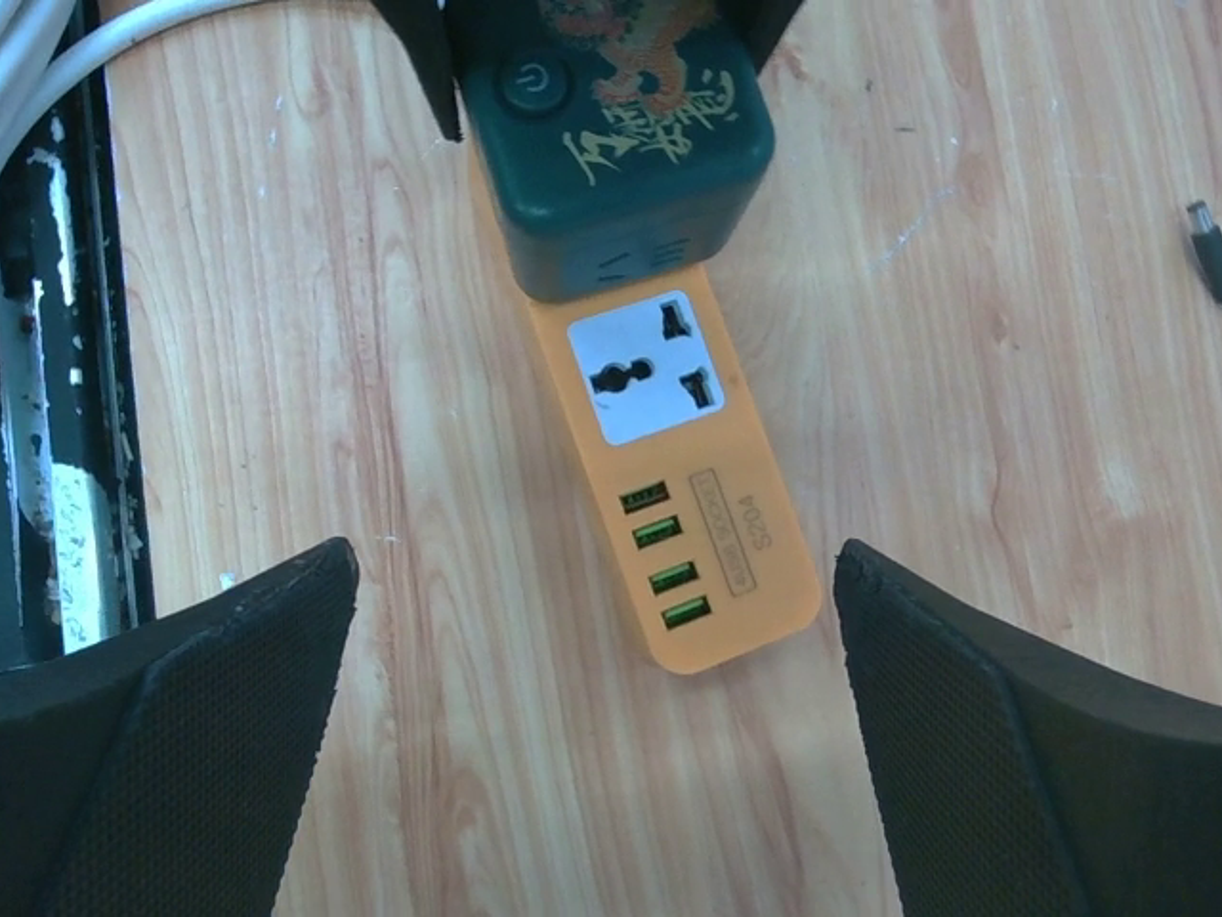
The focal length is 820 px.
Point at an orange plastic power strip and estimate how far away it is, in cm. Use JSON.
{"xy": [634, 348], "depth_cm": 21.0}
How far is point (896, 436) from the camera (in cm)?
25.7
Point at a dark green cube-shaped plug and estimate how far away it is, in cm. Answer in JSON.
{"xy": [611, 100], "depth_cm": 15.7}
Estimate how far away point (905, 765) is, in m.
0.110
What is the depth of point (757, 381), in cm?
25.1
